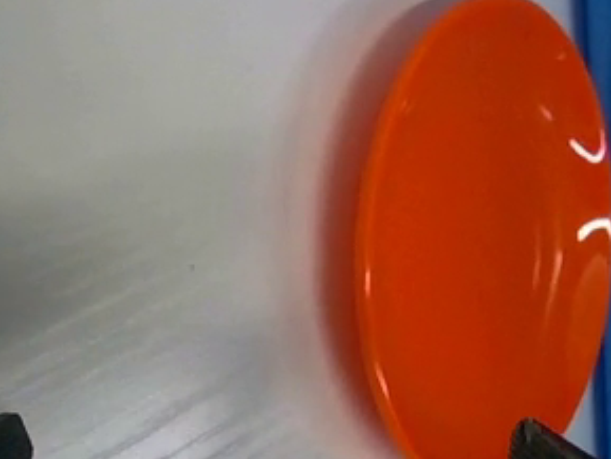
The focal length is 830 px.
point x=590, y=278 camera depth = 302 mm
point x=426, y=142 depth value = 237 mm
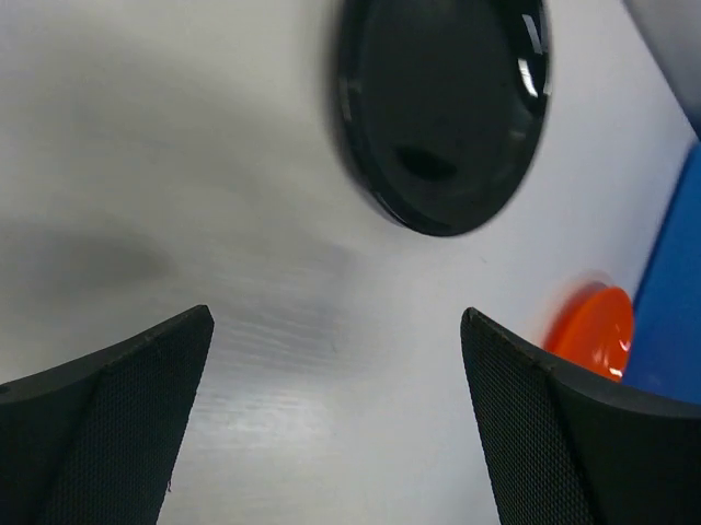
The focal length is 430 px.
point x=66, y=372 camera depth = 88 mm
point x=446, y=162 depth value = 225 mm
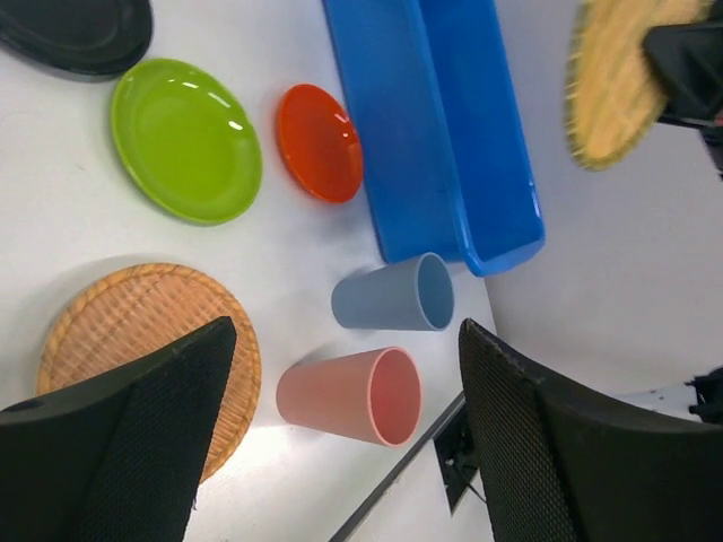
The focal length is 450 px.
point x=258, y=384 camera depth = 405 mm
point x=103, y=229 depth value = 339 mm
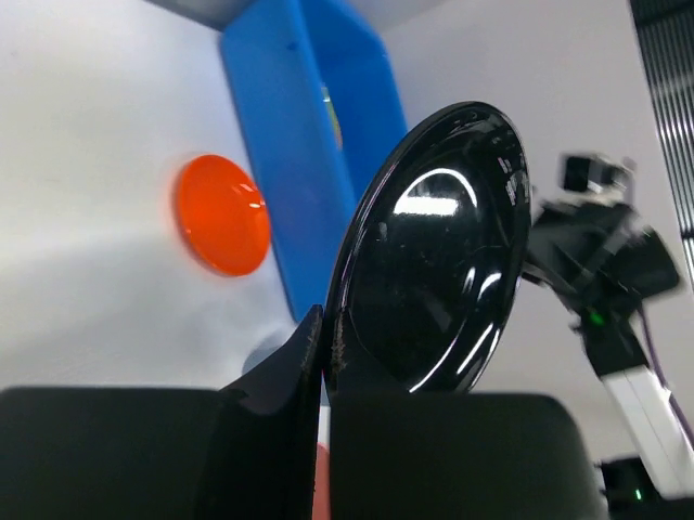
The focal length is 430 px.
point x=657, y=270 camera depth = 430 mm
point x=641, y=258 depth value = 434 mm
